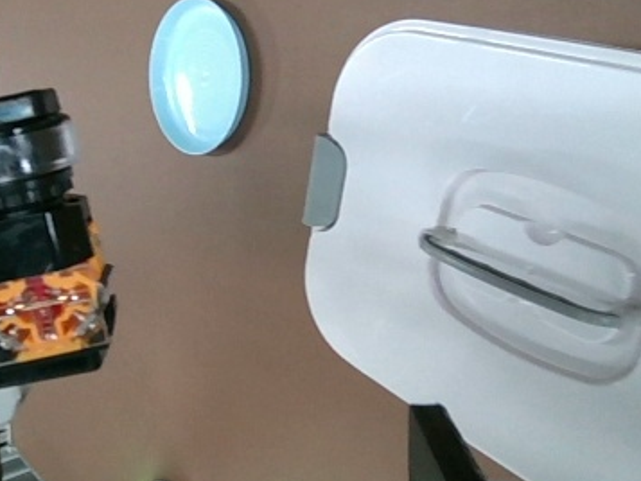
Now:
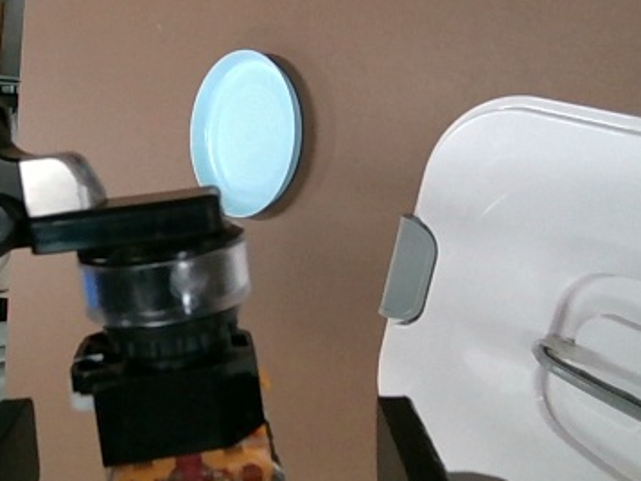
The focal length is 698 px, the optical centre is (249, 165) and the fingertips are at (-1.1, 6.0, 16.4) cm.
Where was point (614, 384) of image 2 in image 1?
[481, 261]
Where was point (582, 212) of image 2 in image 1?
[459, 118]
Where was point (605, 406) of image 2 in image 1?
[479, 282]
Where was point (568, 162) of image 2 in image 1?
[446, 75]
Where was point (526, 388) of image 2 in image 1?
[423, 276]
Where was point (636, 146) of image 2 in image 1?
[498, 56]
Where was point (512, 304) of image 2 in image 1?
[408, 203]
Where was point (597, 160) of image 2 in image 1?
[469, 71]
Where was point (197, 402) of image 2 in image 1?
[35, 238]
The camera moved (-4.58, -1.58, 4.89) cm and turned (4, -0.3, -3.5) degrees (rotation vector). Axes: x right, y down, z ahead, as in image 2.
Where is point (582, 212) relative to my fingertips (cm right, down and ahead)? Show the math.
In image 1: (459, 118)
Lens distortion: small
With the camera's turn undone = (459, 118) rotated by (-4, 0.3, 3.5) degrees = (464, 180)
Parallax in x = 464 - 582 = -118 px
Pixels from centre = 464 - 249 = 215 px
Depth = (focal length × move right - pixels from centre × move ahead) / parallax = (698 × (-4.58) - 215 × 4.89) / (-118) = (-3196.84 - 1051.35) / (-118) = -4248.19 / (-118) = 36.0 cm
Right of the camera = (x - centre x) × depth / focal length = (582 - 249) × 36.0 / 698 = 17.2 cm
Down from the camera = (y - centre y) × depth / focal length = (212 - 165) × 36.0 / 698 = 2.4 cm
From the fingertips = (right, down, depth) - fingertips = (17.2, 2.4, 36.0) - (-1.1, 6.0, 16.4) = (18.3, -3.6, 19.6) cm
Between the fingers? no
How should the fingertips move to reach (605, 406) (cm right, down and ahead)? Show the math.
In image 1: (479, 282)
Lens distortion: small
With the camera's turn undone = (479, 282) rotated by (-4, 0.3, 3.5) degrees = (477, 347)
Parallax in x = 477 - 605 = -128 px
Pixels from centre = 477 - 249 = 228 px
Depth = (focal length × move right - pixels from centre × move ahead) / parallax = (698 × (-4.58) - 228 × 4.89) / (-128) = (-3196.84 - 1114.92) / (-128) = -4311.76 / (-128) = 33.7 cm
Right of the camera ≈ 17.4 cm
Down from the camera ≈ 11.8 cm
From the fingertips = (right, down, depth) - fingertips = (17.4, 11.8, 33.7) - (-1.1, 6.0, 16.4) = (18.5, 5.8, 17.3) cm
Between the fingers? no
